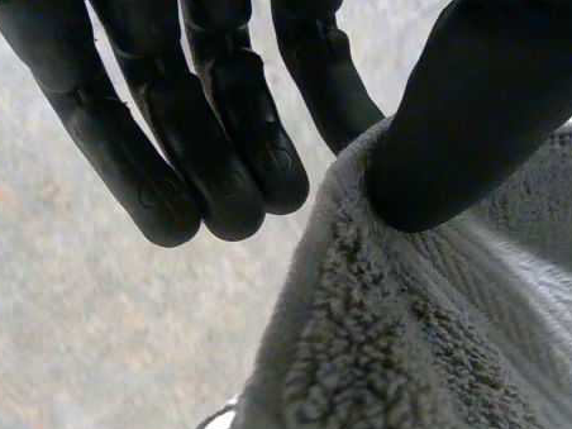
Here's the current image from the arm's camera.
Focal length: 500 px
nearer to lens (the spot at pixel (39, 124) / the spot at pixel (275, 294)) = spot at pixel (39, 124)
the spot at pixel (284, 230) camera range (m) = 0.787
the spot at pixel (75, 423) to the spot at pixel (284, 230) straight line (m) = 0.416
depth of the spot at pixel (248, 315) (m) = 0.772
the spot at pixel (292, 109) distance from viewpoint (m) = 0.798
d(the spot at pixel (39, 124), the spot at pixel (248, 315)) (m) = 0.401
